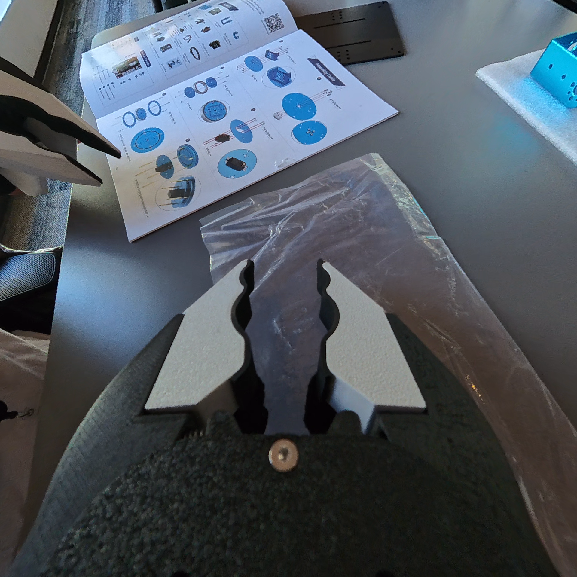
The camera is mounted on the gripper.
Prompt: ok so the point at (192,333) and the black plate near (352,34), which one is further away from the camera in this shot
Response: black plate near (352,34)

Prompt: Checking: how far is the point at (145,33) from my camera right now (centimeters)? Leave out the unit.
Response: 36.3

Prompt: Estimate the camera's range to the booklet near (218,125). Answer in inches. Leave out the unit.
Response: 10.6

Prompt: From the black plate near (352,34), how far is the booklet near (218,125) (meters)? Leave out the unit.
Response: 0.213

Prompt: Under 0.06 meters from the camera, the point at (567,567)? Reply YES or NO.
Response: NO

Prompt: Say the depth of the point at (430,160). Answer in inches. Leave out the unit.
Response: 8.3

